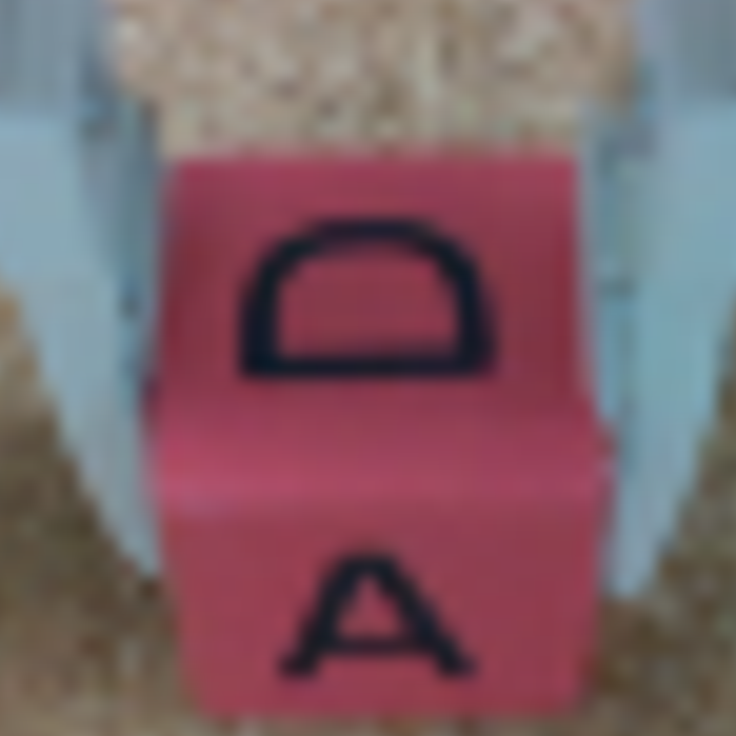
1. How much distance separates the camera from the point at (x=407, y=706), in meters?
Looks like 0.182 meters.
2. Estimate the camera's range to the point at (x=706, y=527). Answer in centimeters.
19.3 centimeters, roughly.
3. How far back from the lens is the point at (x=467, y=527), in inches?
Its depth is about 6.4 inches.
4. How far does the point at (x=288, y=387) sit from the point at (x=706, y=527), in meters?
Around 0.051 meters, point to point.
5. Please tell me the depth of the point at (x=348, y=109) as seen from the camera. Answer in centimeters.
Estimated at 22.4 centimeters.
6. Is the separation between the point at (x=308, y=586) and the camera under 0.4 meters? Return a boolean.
True
